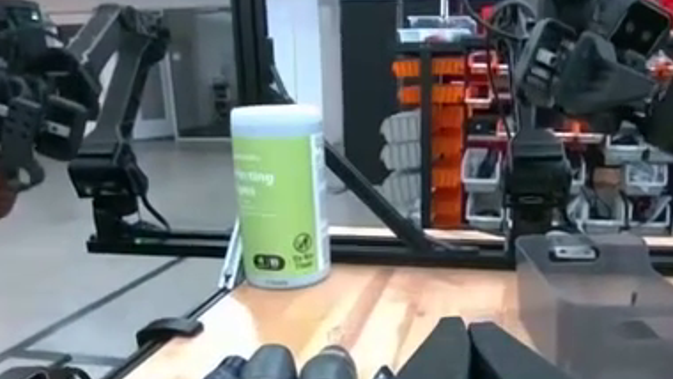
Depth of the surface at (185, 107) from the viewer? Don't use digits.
sixteen feet
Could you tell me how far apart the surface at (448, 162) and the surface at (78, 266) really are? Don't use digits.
seven feet
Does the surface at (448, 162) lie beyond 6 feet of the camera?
yes
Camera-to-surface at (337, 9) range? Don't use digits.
sixteen feet
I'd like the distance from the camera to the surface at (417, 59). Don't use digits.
nine feet
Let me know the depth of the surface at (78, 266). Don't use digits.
eleven feet
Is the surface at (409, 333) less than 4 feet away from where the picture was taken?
yes
